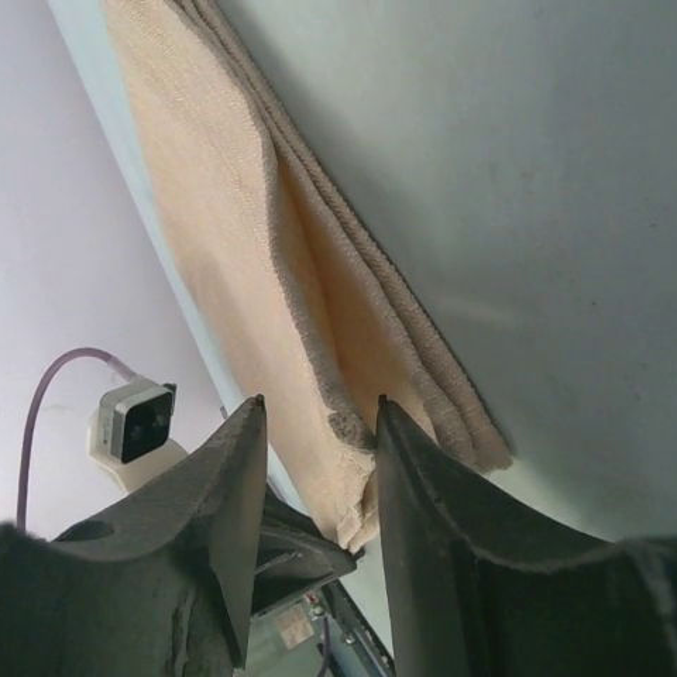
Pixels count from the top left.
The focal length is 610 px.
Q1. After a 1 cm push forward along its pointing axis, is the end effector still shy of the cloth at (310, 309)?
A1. Yes

